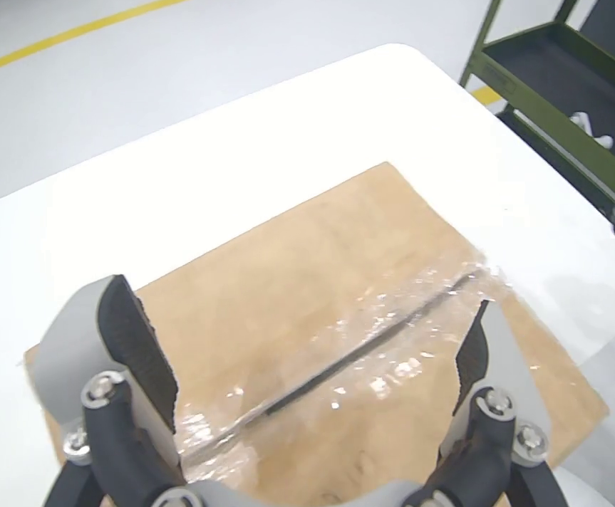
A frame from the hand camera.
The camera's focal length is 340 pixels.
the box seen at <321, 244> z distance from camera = 10.0 inches
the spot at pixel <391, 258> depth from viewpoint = 9.8 inches
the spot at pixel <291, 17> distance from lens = 74.7 inches
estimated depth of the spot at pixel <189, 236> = 17.8 inches
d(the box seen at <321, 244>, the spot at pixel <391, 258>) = 2.1 inches
